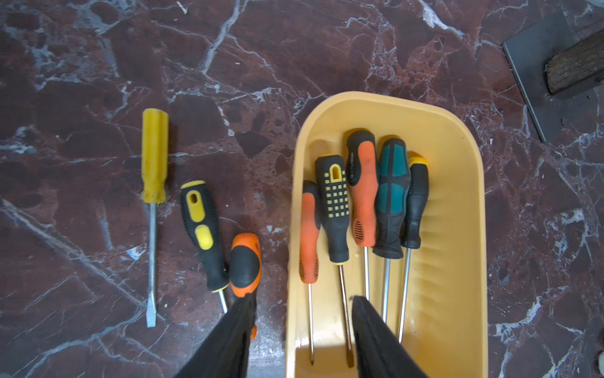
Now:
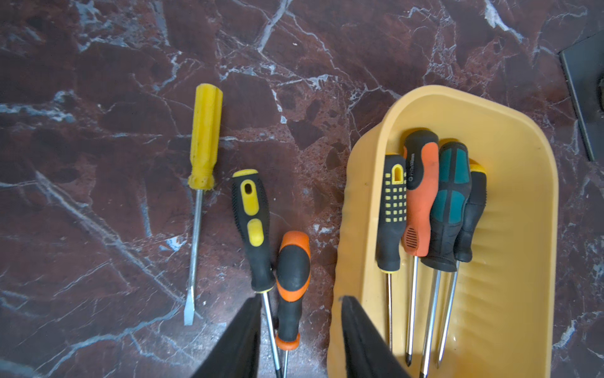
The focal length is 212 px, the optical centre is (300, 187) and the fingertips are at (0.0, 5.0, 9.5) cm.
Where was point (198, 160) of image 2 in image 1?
[147, 177]
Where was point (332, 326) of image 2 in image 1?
[289, 319]
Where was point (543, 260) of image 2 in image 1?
[476, 241]
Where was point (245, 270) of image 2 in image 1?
[202, 273]
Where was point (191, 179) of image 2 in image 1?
[143, 194]
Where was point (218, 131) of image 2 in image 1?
[166, 149]
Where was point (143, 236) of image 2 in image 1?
[105, 249]
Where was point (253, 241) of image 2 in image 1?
[202, 245]
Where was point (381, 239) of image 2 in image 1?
[329, 234]
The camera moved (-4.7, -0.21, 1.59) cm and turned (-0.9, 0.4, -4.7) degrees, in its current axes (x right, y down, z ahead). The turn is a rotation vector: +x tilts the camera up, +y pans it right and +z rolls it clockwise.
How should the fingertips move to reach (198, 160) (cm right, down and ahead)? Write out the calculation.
Match in image 1: (147, 177)
Lens distortion: small
Corrected for the turn = (147, 177) rotated by (0.9, -0.4, 4.7) degrees = (146, 161)
Shift in x = 146 - 198 = -52 px
Pixels from centre = 146 - 300 = -154 px
Depth = (focal length * move right - pixels from centre * move ahead) / shift = (212 * (-4.7) - (-154) * 1.59) / (-52) = (-996.4 - (-244.86)) / (-52) = -751.54 / (-52) = 14.5 cm
Right of the camera = (x - centre x) * depth / focal length = (198 - 300) * 14.5 / 212 = -7.0 cm
Down from the camera = (y - centre y) * depth / focal length = (160 - 187) * 14.5 / 212 = -1.8 cm
From the fingertips = (right, down, depth) - fingertips = (-7.0, -1.8, 14.5) - (0.0, 5.0, 9.5) = (-7.0, -6.8, 5.0) cm
Is that point where the fingertips would close? no
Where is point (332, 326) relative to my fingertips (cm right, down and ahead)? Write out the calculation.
Match in image 1: (289, 319)
Lens distortion: small
Corrected for the turn = (289, 319) rotated by (0.9, -0.4, 4.7) degrees = (277, 313)
Shift in x = 277 - 332 = -55 px
Pixels from centre = 277 - 300 = -23 px
Depth = (focal length * move right - pixels from centre * move ahead) / shift = (212 * (-4.7) - (-23) * 1.59) / (-55) = (-996.4 - (-36.57)) / (-55) = -959.83 / (-55) = 17.5 cm
Right of the camera ≈ 2.7 cm
Down from the camera ≈ 10.8 cm
From the fingertips = (right, down, depth) - fingertips = (2.7, 10.8, 17.5) - (0.0, 5.0, 9.5) = (2.7, 5.8, 8.0) cm
Is that point where the fingertips would close? no
